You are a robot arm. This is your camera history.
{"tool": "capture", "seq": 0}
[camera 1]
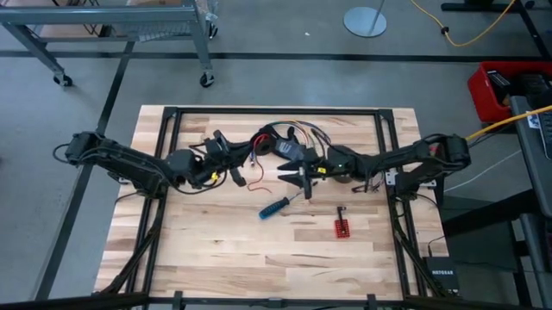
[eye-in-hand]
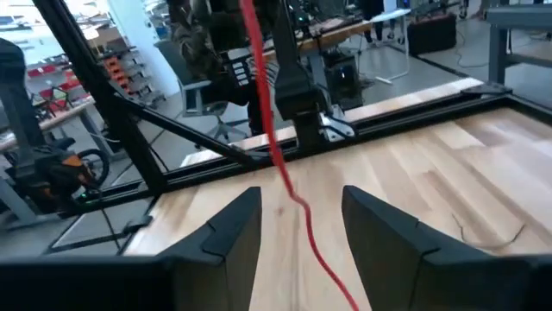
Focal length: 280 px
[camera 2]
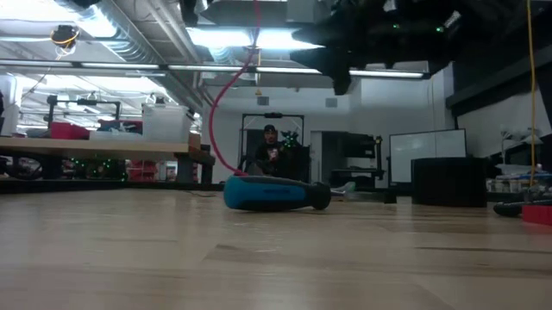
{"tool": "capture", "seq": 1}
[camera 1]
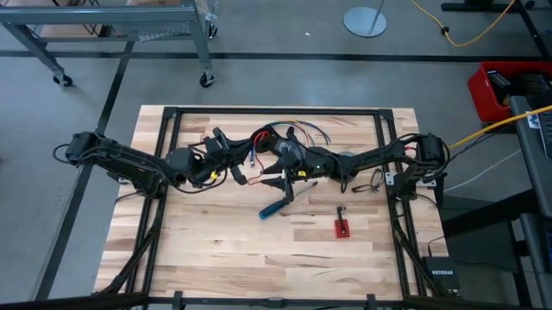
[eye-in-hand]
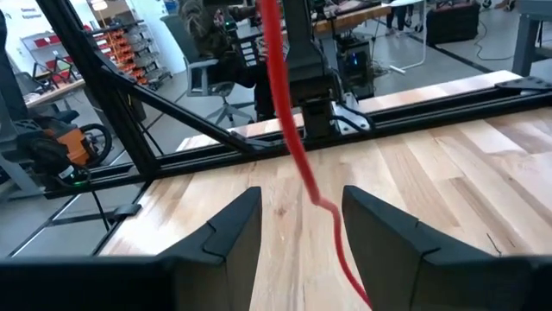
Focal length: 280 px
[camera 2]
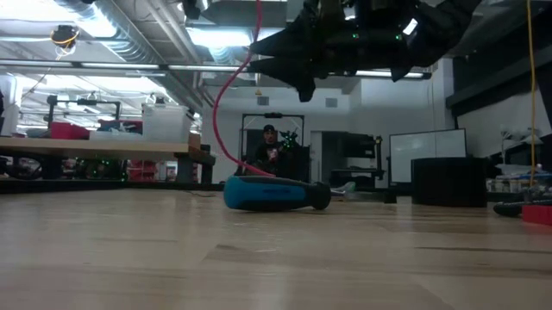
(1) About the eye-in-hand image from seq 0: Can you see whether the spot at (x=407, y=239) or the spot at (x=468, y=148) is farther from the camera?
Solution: The spot at (x=468, y=148)
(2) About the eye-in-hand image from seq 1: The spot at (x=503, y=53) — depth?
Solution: 267.9 cm
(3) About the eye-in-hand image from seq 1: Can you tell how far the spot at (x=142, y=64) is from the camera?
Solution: 498.3 cm
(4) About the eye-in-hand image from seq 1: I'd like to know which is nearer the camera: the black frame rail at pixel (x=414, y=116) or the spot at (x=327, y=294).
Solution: The spot at (x=327, y=294)
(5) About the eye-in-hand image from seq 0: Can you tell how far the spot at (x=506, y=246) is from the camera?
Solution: 28.8 cm
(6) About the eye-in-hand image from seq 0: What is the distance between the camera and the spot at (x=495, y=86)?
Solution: 54.0 cm
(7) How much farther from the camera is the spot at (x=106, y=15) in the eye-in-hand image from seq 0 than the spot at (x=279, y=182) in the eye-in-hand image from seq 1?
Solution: 418.2 cm
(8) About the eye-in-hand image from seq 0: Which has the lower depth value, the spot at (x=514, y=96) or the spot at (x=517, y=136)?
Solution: The spot at (x=517, y=136)
